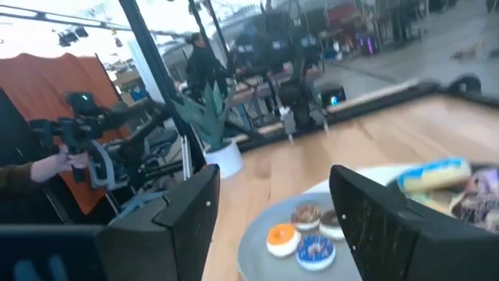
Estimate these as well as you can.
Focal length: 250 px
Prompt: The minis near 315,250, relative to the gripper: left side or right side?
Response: right

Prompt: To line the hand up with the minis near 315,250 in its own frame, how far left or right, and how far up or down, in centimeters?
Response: 7.1 to the right / 18.3 down

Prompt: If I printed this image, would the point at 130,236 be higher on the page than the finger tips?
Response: no

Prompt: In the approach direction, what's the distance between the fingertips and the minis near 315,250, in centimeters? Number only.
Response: 15.4

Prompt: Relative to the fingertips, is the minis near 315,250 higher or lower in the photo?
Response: lower

